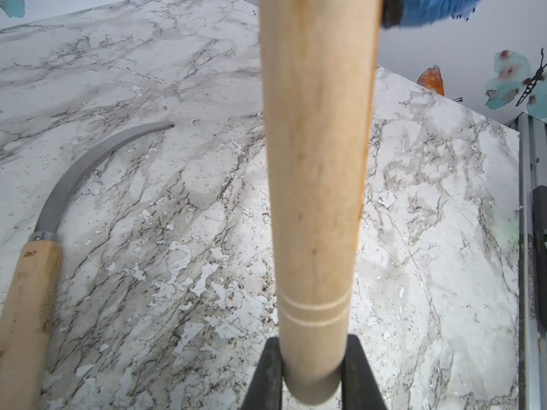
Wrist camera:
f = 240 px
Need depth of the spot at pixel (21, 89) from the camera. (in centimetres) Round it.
31cm
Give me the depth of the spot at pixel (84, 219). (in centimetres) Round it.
23cm
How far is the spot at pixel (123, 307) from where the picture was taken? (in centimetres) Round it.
19cm
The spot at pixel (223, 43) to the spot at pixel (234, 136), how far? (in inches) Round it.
9in
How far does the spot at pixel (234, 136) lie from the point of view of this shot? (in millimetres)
299mm
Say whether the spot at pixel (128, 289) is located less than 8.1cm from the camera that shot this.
No
